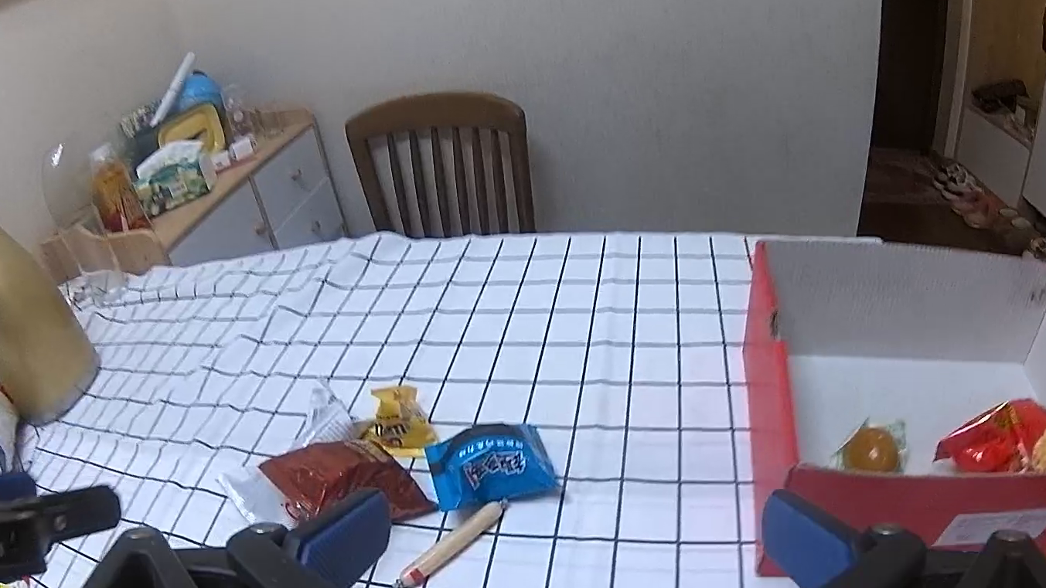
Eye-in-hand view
Query: Could the gripper sweep through the whole right half of the photo and hit the part of the red box at pixel (859, 331)?
A) yes B) no
Result: A) yes
Query: A guess about which side of the blue packet at pixel (489, 463) the white packet at pixel (249, 487) is on turned out incorrect. Which side was guessed, left or right?
A) right B) left
Result: A) right
Query: Using column numbers that increase to the right, is the column of the white packet at pixel (249, 487) the smaller number compared with the blue packet at pixel (489, 463)?
A) no B) yes
Result: B) yes
